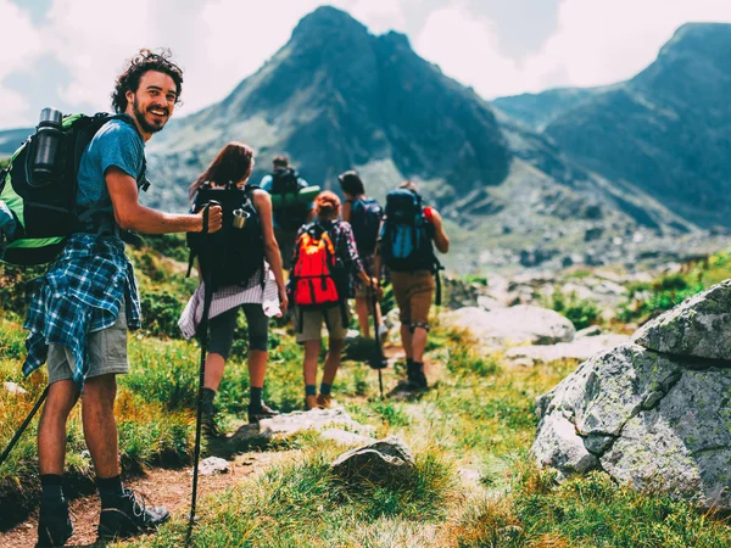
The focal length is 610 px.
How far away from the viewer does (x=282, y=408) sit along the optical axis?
6820mm

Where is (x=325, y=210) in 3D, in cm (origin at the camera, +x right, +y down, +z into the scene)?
(-48, -77, 732)

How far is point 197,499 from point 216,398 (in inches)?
87.4

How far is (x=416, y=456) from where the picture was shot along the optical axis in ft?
15.0

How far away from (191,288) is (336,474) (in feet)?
21.8

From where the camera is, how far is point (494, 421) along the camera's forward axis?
643 centimetres

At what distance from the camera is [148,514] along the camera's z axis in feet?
12.0

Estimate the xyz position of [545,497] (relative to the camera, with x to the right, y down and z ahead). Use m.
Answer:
(1.21, 1.50, 4.07)

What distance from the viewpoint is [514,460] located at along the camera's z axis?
4896mm

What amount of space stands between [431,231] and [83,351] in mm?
5588

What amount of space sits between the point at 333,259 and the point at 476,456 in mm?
2748

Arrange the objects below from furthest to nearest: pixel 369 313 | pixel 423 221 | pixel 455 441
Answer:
pixel 369 313, pixel 423 221, pixel 455 441

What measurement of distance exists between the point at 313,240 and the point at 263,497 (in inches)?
140

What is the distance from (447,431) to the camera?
589cm

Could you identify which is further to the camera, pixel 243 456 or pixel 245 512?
pixel 243 456

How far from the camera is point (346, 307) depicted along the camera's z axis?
6959mm

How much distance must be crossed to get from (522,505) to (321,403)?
11.0 ft

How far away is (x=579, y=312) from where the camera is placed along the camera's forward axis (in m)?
14.4

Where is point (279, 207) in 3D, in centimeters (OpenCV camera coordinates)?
(-138, -107, 977)

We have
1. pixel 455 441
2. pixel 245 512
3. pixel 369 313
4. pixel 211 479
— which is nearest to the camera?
pixel 245 512

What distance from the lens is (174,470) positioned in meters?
4.81

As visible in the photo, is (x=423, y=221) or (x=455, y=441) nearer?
(x=455, y=441)

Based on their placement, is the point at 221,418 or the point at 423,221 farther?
the point at 423,221
